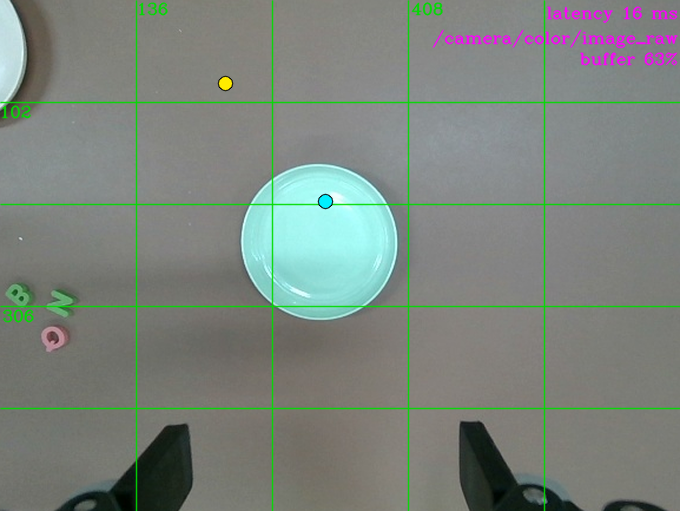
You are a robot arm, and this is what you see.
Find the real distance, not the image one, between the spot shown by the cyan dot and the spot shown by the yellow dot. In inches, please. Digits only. 7.7
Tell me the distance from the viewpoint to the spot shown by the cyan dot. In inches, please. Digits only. 23.4
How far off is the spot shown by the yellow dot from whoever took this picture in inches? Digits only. 23.1
